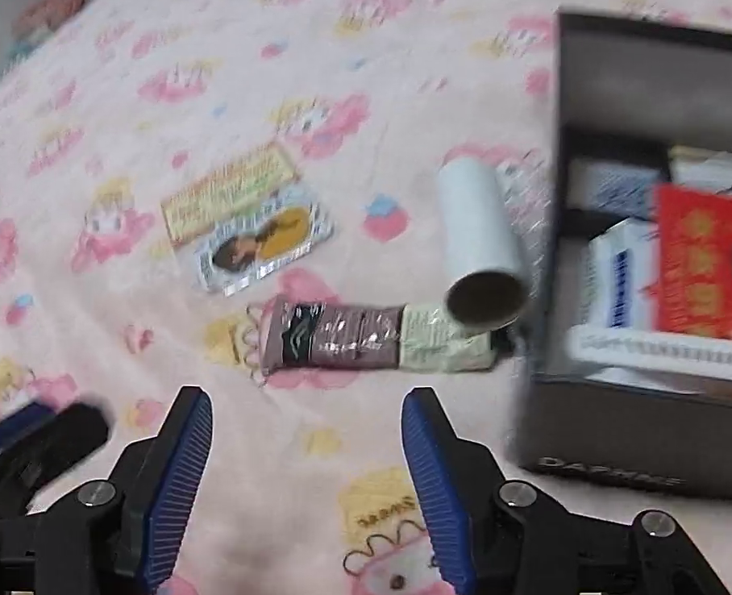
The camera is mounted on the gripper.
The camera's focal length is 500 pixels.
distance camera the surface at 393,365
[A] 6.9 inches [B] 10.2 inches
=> [B]
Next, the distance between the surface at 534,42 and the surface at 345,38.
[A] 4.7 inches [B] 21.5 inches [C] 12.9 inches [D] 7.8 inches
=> [D]
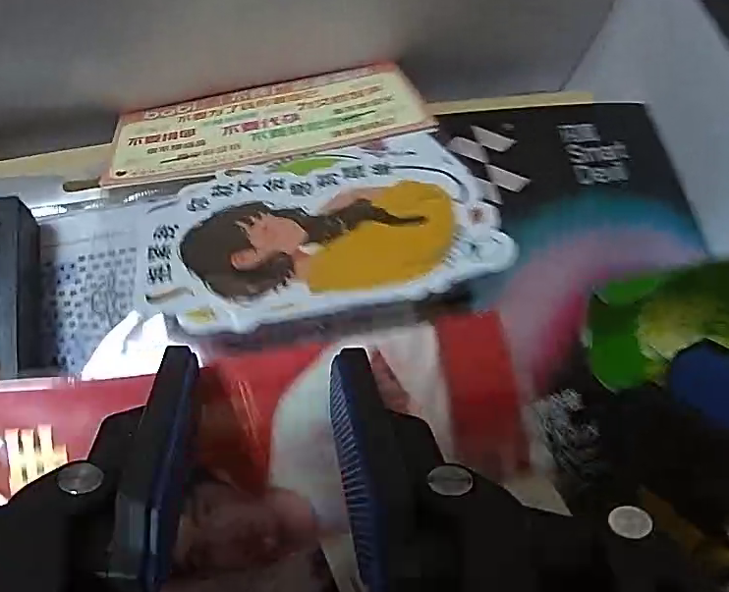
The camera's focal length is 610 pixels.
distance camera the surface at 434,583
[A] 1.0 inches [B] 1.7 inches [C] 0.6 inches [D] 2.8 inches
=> [D]
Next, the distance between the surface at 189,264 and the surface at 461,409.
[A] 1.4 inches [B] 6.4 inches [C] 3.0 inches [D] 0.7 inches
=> [C]
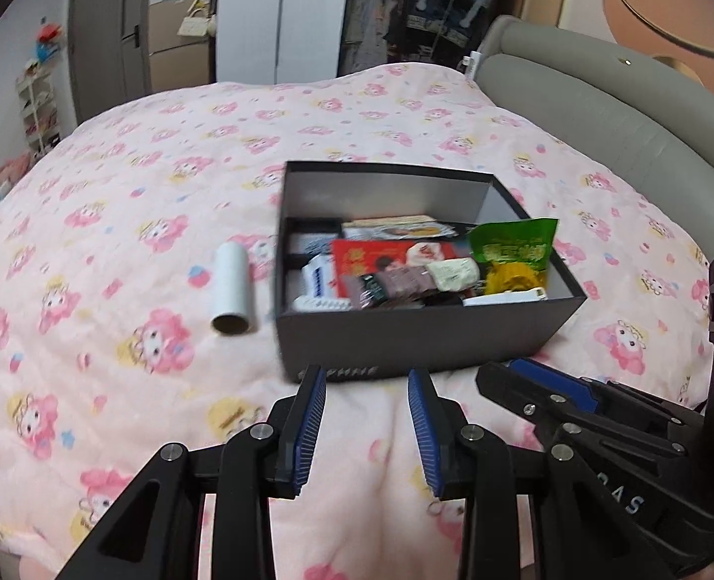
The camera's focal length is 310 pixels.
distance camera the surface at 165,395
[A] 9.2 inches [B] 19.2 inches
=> [A]
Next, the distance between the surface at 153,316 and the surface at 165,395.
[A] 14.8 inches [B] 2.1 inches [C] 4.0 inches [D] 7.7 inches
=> [C]
